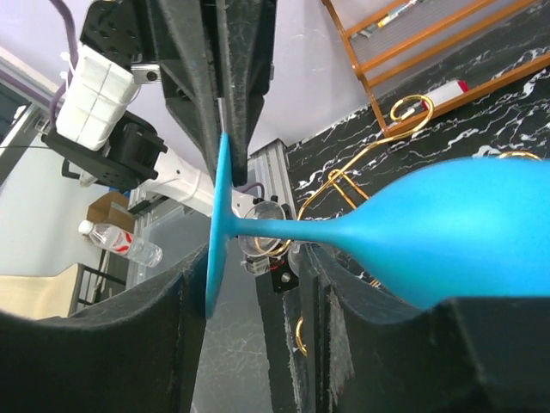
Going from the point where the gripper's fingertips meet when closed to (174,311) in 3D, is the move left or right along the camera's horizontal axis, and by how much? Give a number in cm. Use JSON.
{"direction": "left", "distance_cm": 1.9}

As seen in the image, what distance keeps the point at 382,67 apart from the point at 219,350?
703 millimetres

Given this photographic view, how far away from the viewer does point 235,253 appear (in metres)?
0.801

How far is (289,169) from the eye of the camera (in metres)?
0.824

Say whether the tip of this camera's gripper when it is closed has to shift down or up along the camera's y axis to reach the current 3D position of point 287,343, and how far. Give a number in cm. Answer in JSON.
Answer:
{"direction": "down", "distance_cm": 22.7}

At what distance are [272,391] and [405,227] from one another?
55.5 cm

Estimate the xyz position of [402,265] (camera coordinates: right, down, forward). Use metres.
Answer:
(0.049, 0.021, 0.129)

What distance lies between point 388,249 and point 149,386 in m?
0.096

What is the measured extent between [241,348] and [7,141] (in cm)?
72.7

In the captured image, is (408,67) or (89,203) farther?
(89,203)

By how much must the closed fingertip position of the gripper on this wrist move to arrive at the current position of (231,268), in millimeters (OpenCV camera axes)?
(-94, 118, 636)

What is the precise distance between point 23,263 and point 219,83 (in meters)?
2.543

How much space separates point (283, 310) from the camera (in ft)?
2.138

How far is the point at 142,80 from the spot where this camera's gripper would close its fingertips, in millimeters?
236

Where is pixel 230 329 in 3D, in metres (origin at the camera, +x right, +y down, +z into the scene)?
(-0.094, 0.250, 0.703)

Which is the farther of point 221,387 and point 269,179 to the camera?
point 269,179

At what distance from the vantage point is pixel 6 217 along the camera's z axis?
2.149m

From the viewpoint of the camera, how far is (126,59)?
0.291m

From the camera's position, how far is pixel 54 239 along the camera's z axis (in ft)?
7.675

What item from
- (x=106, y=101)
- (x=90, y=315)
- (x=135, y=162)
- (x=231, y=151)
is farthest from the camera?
(x=135, y=162)

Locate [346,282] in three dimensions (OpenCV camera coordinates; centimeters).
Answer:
(2.0, 2.0, 9.5)

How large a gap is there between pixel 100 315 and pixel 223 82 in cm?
11.1

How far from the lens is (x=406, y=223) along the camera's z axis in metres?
0.129

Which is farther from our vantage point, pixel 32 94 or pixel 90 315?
pixel 32 94

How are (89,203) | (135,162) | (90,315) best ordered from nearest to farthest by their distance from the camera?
(90,315), (135,162), (89,203)

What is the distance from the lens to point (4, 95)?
197.0cm

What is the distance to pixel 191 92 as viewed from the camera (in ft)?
0.545
